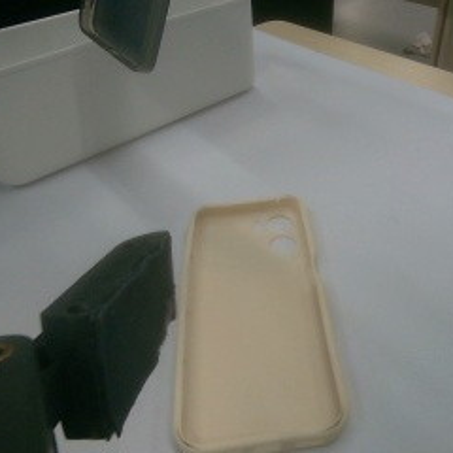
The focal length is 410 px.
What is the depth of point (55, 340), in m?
0.065
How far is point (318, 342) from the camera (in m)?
0.221
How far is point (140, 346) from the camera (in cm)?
7.8
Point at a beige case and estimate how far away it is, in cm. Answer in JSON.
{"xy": [259, 389], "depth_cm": 20.4}
